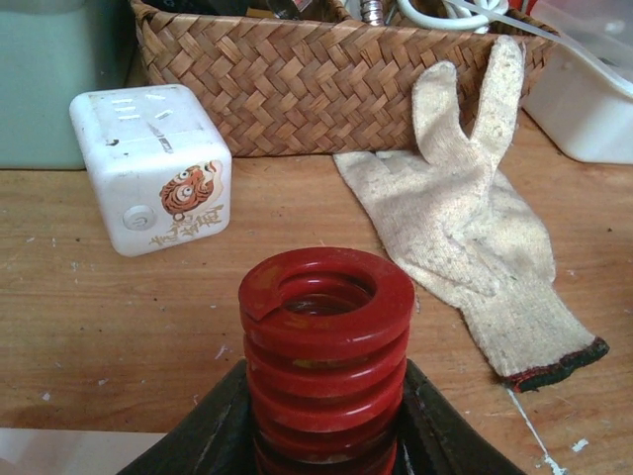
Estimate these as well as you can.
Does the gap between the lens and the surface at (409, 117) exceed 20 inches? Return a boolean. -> false
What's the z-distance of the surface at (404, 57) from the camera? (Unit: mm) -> 221
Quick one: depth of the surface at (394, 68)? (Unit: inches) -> 8.8
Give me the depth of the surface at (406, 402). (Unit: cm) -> 7.3
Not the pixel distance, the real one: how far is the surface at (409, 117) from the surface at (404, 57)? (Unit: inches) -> 1.6
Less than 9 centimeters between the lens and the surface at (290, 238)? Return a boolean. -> false
